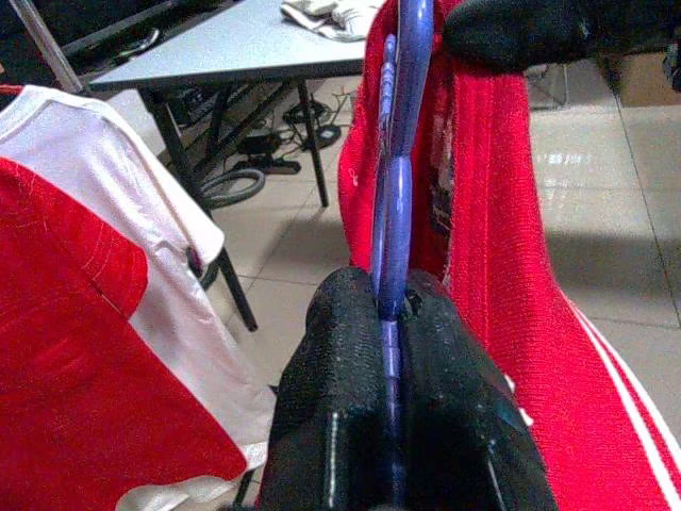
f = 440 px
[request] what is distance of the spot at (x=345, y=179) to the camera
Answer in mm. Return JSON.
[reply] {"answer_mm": 198}
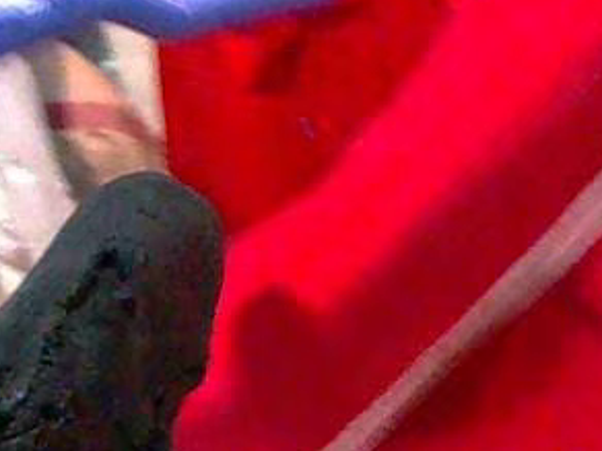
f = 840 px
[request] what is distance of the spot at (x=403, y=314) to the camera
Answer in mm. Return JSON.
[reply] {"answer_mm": 137}
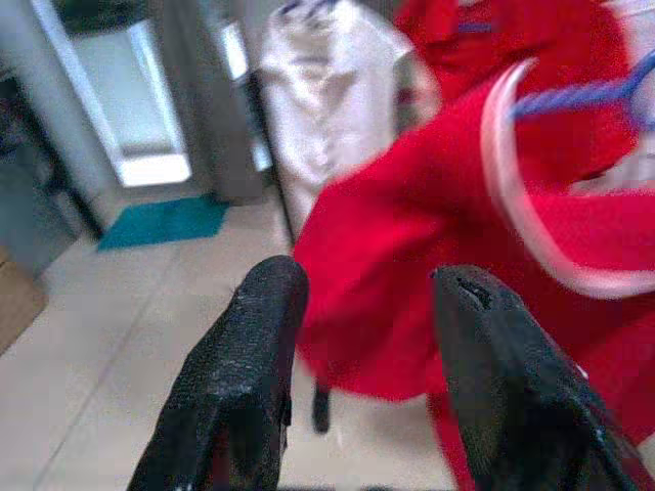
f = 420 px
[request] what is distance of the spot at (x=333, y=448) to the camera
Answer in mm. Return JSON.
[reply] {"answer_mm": 879}
